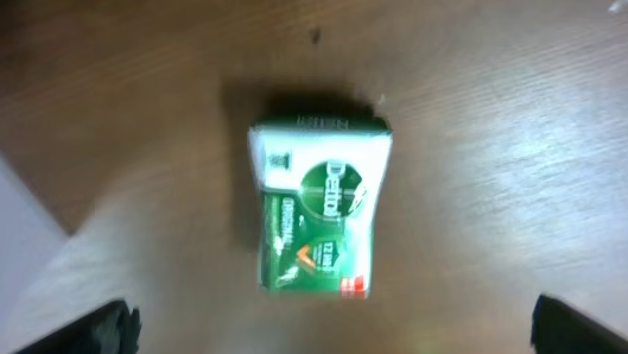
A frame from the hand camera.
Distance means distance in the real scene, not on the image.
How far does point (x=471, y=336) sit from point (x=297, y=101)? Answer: 192mm
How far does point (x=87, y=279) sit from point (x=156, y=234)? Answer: 58mm
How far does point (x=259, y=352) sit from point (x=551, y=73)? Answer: 233mm
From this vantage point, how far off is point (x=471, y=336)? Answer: 248mm
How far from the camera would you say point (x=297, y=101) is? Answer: 172mm
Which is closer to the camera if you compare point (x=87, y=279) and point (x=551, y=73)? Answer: point (x=551, y=73)
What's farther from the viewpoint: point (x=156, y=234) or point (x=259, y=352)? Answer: point (x=259, y=352)
